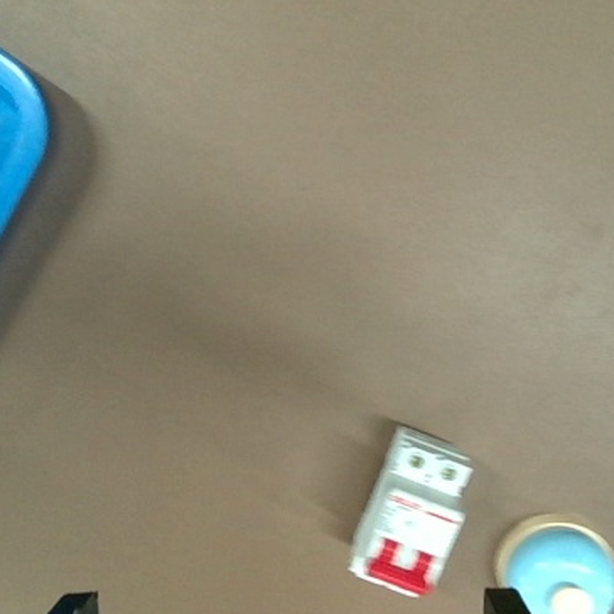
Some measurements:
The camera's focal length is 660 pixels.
The white-and-red circuit breaker - right of the hand or not?
a: Yes b: No
a
How far does the arm still need to advance before the fingertips are even with the white-and-red circuit breaker?
a: 14.5 cm b: 29.1 cm
a
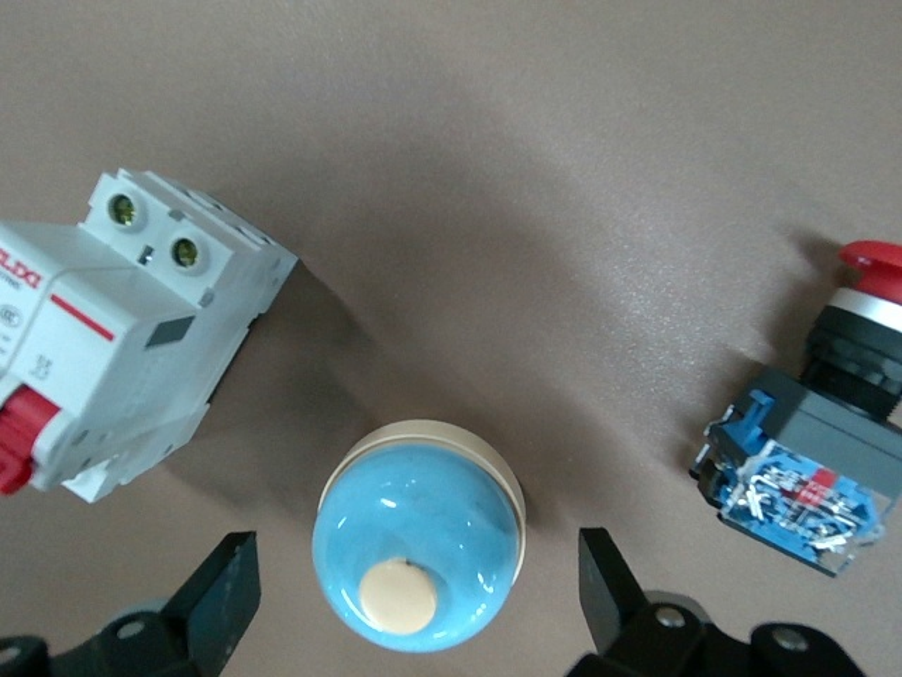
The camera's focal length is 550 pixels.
The red-capped push-button switch near (x=878, y=260) - right of the hand or not?
a: No b: Yes
b
